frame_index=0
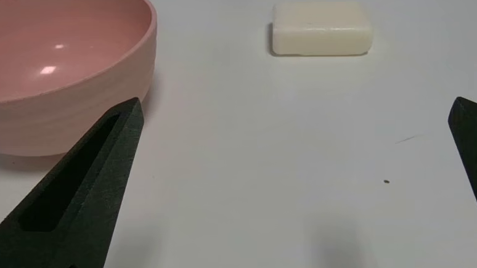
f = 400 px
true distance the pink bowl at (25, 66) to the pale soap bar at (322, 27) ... 23.8 cm
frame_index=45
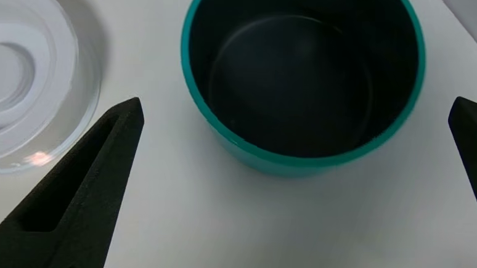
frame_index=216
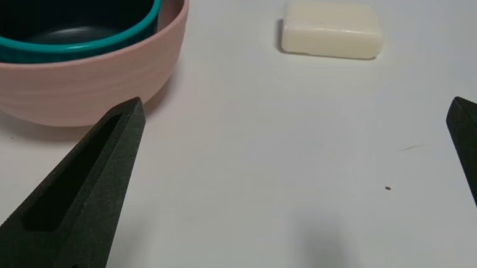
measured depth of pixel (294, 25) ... 33.5 cm
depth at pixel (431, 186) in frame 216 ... 24.4 cm
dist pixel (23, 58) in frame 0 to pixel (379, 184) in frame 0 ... 27.5 cm
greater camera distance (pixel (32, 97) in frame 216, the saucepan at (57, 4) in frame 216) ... the saucepan at (57, 4) in frame 216
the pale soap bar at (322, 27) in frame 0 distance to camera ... 33.5 cm
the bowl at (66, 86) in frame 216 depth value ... 21.4 cm
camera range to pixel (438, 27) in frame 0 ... 38.1 cm
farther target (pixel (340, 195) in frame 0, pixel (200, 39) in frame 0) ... pixel (200, 39) in frame 0
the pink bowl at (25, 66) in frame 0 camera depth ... 31.4 cm
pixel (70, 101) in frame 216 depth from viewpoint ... 22.5 cm
